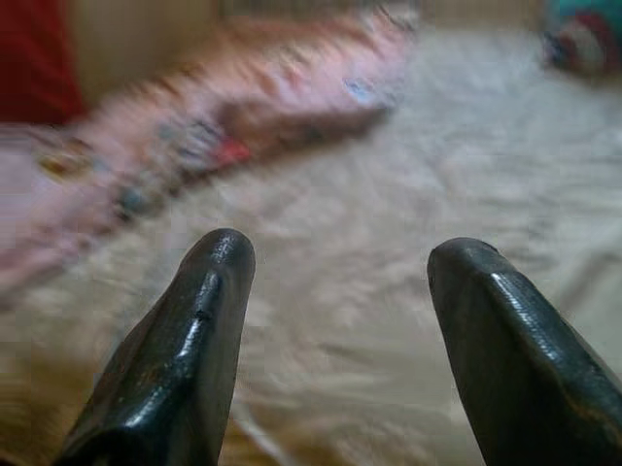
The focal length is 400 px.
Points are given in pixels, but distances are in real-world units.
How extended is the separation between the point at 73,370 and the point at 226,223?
9.98 inches

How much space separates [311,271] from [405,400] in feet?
0.611

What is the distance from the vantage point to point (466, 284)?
81 millimetres

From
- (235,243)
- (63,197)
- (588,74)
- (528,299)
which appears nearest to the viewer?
(528,299)

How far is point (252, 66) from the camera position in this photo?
1.026 m

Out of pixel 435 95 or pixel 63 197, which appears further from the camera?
pixel 435 95

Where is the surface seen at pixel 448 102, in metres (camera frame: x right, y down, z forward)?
(0.295, -0.277, 0.824)

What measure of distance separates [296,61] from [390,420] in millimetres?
933

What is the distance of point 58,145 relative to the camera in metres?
0.767

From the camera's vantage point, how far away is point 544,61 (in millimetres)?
909

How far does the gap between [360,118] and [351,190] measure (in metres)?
0.209

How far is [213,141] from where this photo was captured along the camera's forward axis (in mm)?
663

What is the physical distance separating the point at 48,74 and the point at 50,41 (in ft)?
0.226

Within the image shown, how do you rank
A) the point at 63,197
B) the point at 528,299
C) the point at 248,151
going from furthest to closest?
the point at 248,151 → the point at 63,197 → the point at 528,299

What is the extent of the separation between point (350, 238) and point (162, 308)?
462 millimetres

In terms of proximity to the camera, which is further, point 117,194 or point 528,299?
point 117,194

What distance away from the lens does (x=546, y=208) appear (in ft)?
1.747

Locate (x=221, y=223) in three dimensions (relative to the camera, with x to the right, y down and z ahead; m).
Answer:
(-0.127, -0.013, 0.561)

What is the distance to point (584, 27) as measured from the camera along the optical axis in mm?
799

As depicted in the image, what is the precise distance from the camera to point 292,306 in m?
0.442

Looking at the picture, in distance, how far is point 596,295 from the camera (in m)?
0.412

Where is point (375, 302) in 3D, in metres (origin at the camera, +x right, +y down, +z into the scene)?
(0.073, 0.077, 0.436)
